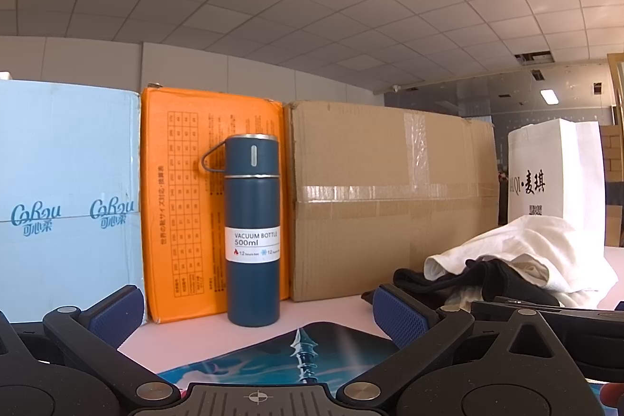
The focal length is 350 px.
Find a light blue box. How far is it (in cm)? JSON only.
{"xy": [9, 186], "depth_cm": 28.5}
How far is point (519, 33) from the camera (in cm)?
297.1
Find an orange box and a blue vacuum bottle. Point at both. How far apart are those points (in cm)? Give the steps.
Orange box: pixel (183, 122), depth ≈ 42.7 cm
Blue vacuum bottle: pixel (252, 156), depth ≈ 39.7 cm
Gap across the image ≈ 9.9 cm
Depth gap = 42.7 − 39.7 = 3.0 cm
Distance = √(gap across the image² + depth gap²) = √(9.9² + 3.0²) = 10.3 cm
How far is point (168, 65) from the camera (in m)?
4.143
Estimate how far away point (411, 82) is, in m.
5.455
